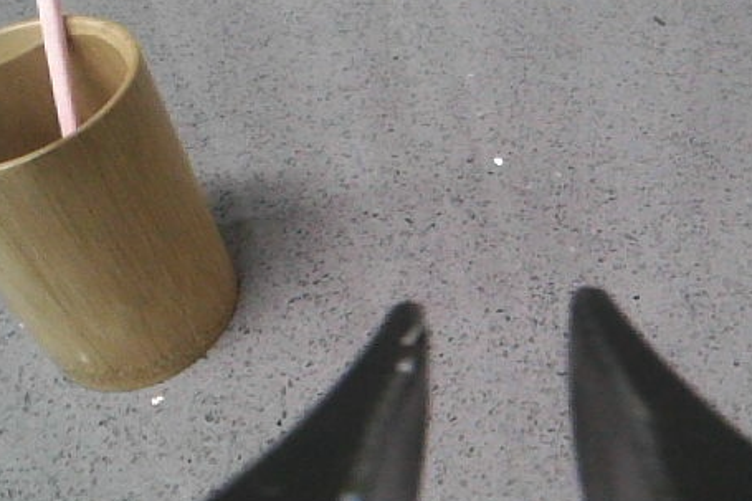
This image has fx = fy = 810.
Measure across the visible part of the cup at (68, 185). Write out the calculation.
Actual size ≈ 14.5 cm
Opposite edges: (2, 29), (151, 382)
Size in pixels = sqrt((151 - 2)^2 + (382 - 29)^2) = 383 px
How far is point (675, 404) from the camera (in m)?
0.083
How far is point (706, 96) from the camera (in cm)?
44.5
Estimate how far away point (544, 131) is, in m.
0.430
